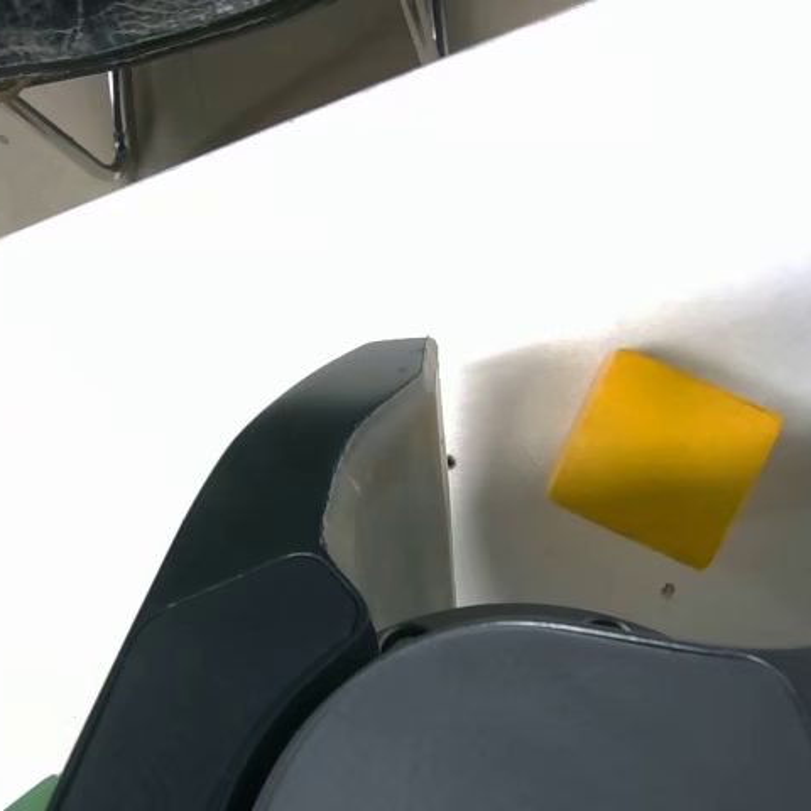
**Which one is farther, camera-wise: the chair leg or the yellow cube?**
the chair leg

**Is the yellow cube's width bigger than 80 millimeters?**
no

**Estimate the true distance between the chair leg at pixel x=117, y=115 and the yellow cube at pixel x=664, y=458.**
1077 millimeters

